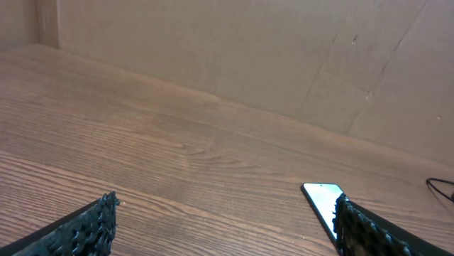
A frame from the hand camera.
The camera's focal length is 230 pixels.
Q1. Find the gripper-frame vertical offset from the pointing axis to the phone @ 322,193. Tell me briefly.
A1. Move the gripper 19 cm down.

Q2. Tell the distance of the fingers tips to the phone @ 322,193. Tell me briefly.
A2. I estimate 33 cm.

